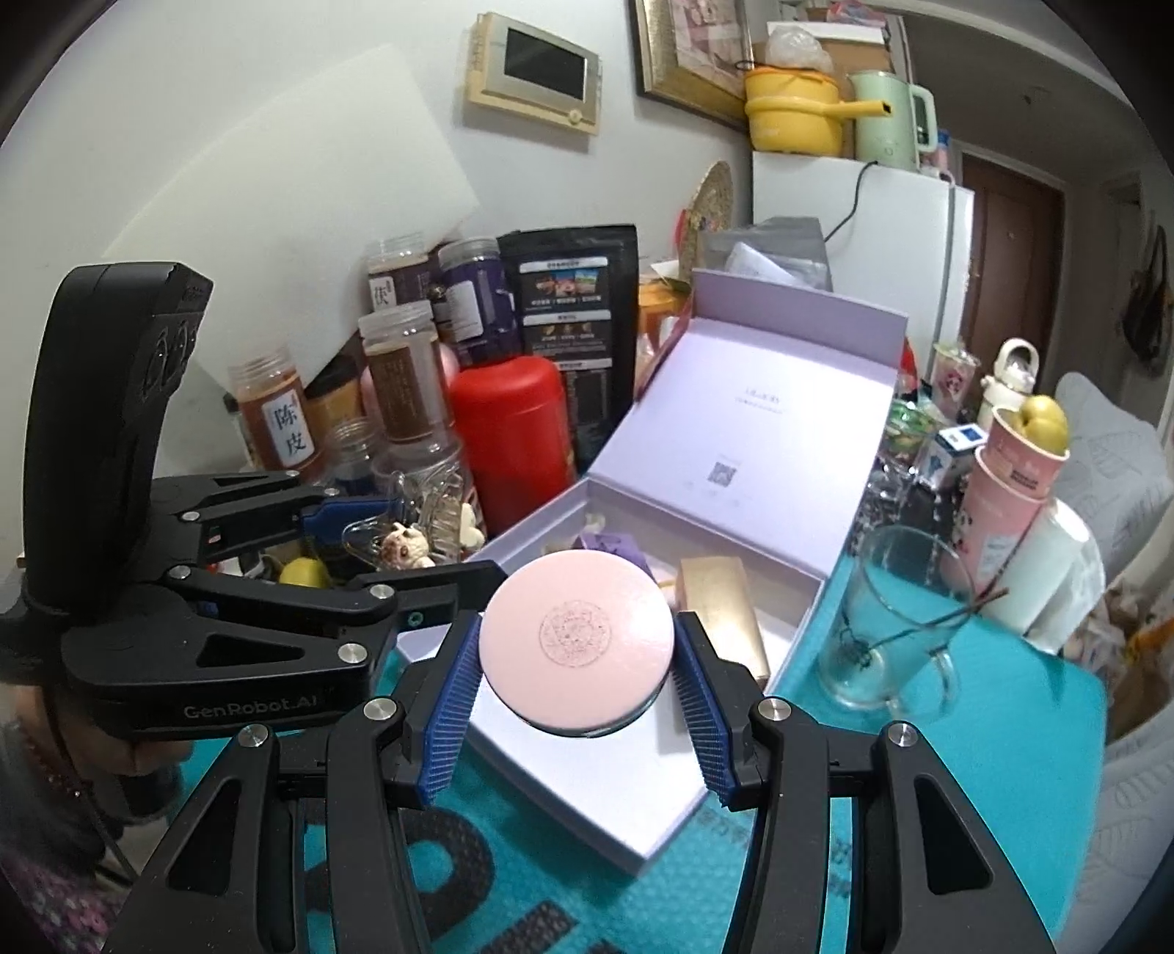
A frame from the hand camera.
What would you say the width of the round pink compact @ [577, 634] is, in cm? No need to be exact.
5

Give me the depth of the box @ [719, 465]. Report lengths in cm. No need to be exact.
35

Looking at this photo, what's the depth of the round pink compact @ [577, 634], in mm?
107

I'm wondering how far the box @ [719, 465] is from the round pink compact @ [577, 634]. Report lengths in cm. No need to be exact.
28

